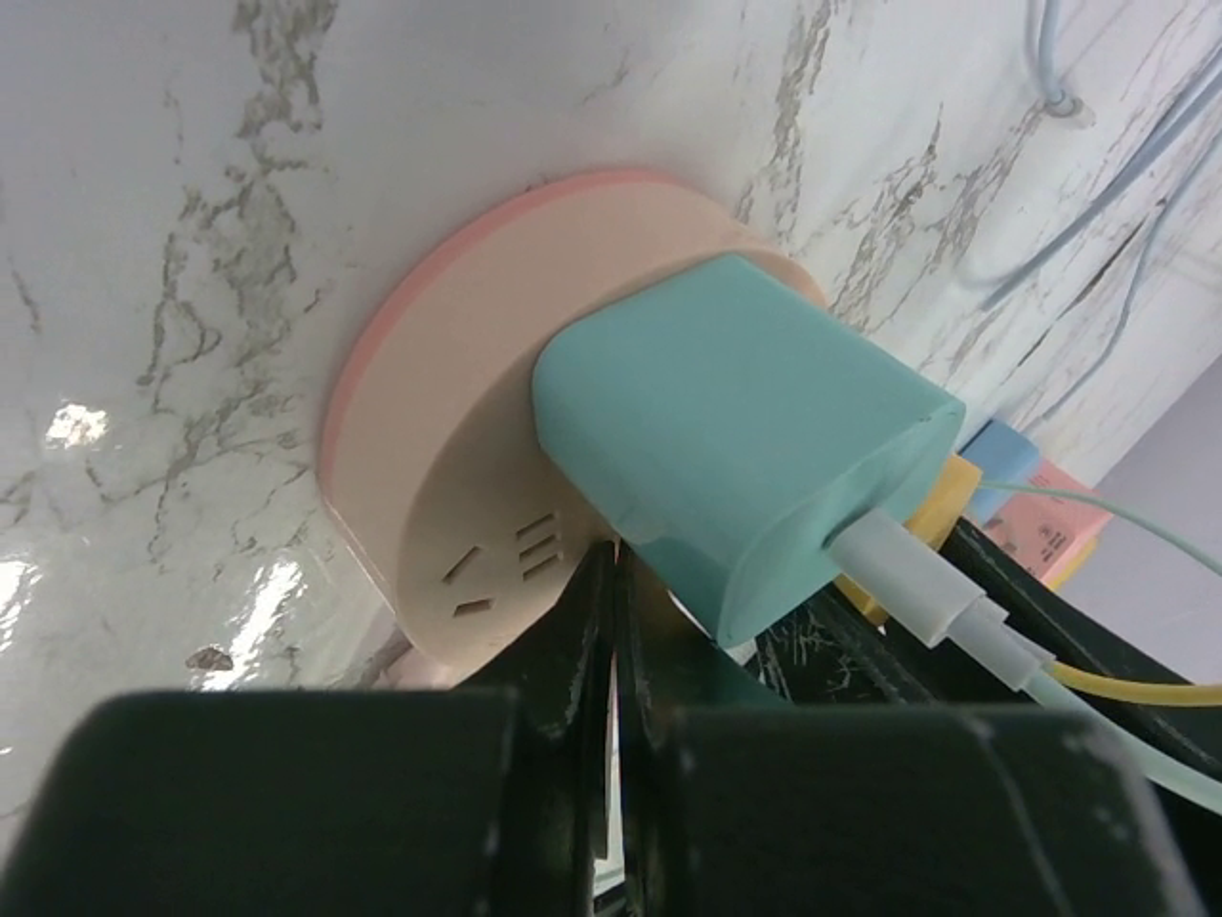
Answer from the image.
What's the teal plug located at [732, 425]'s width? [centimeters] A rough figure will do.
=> 4 centimetres.
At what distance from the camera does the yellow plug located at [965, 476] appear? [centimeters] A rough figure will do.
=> 14 centimetres.
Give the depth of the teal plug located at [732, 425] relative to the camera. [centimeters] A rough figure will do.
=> 10 centimetres.
